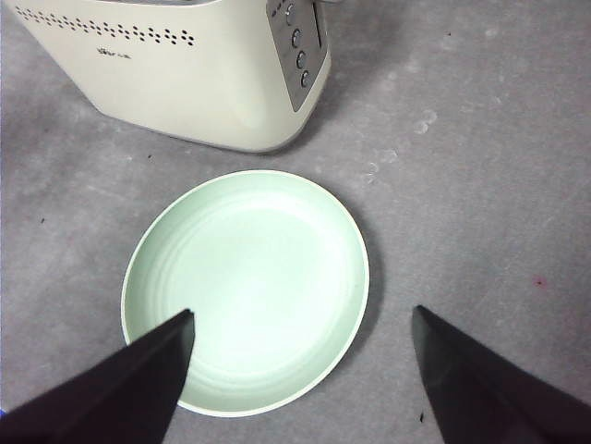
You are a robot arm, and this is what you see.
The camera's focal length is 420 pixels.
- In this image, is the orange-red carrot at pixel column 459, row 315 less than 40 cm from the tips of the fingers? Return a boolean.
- No orange-red carrot visible.
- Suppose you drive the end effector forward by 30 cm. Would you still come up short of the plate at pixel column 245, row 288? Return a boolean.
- False
